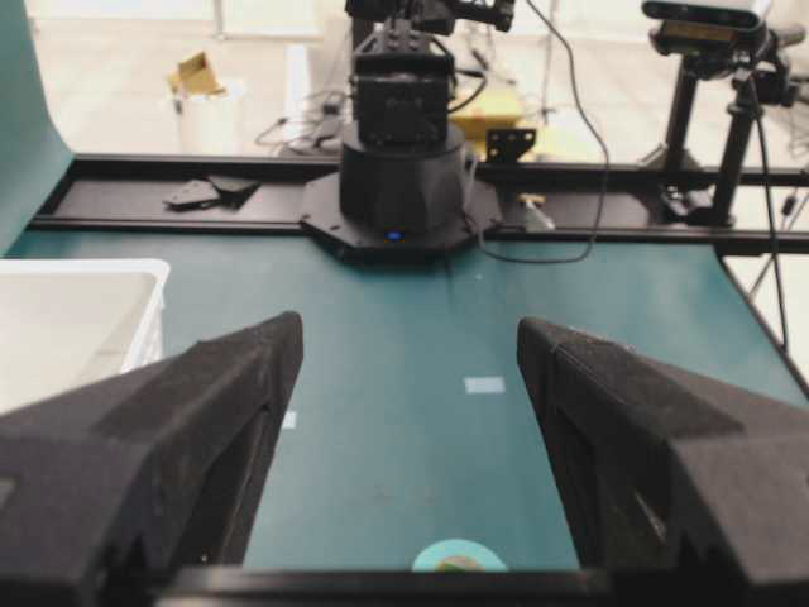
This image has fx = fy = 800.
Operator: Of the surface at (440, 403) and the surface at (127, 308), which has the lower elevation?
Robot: surface at (440, 403)
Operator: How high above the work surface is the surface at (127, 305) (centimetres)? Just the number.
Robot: 9.3
